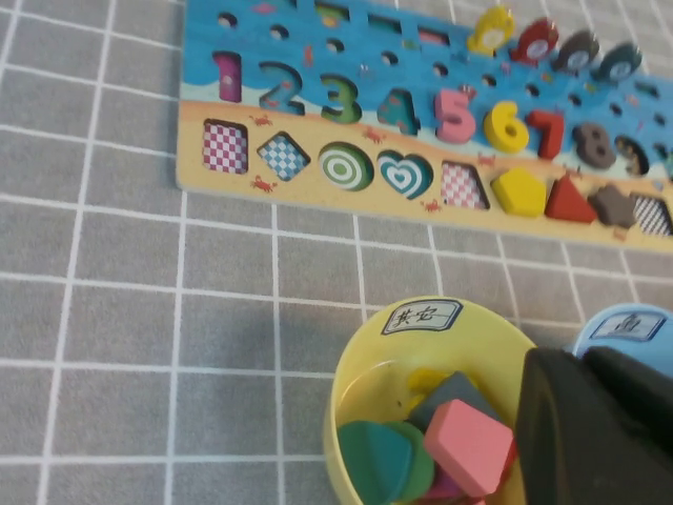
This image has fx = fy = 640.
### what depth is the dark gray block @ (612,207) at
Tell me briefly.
0.422m from the camera.

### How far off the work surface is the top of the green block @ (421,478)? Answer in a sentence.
Its top is 0.035m up.

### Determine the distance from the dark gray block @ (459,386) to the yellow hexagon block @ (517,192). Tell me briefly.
roughly 0.149m

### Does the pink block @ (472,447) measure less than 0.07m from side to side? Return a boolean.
true

